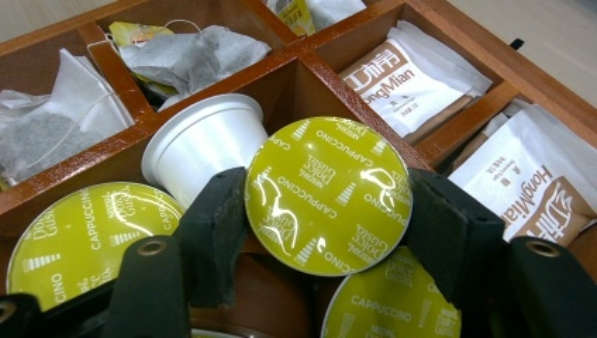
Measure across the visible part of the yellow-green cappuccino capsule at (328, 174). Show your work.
Actual size ≈ 4.9 cm
Edges: (328, 117), (328, 275)
Apparent size = 275 − 117 = 158 px
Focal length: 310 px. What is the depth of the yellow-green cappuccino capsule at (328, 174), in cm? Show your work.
Depth = focal length × actual size / apparent size = 310 × 4.9 / 158 = 9.6 cm
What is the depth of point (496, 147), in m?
0.118
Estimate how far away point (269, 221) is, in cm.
8.3
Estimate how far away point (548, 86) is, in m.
0.126
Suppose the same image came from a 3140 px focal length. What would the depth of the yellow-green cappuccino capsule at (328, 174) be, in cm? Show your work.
Depth = focal length × actual size / apparent size = 3140 × 4.9 / 158 = 97.4 cm
